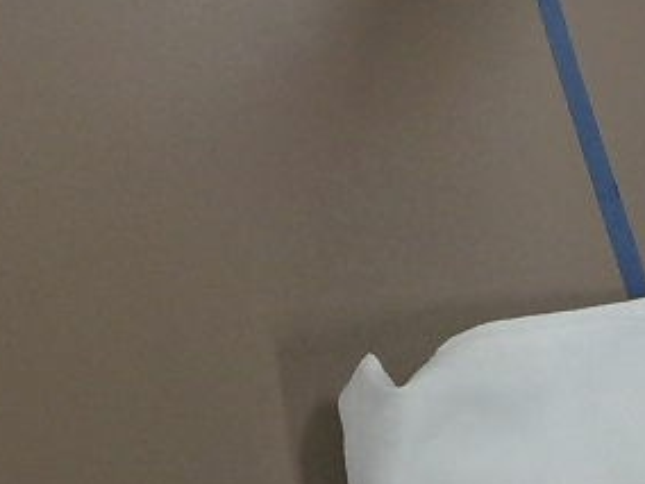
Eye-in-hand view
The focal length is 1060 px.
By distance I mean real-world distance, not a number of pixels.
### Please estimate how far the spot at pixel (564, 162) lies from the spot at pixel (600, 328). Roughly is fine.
6 centimetres.

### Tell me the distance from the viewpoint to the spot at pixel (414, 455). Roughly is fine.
31 centimetres.

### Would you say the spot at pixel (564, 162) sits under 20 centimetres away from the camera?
Nope.

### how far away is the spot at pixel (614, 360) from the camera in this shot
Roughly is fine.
35 centimetres.

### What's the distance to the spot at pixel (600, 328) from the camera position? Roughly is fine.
35 centimetres.

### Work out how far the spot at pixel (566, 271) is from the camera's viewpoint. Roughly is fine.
36 centimetres.

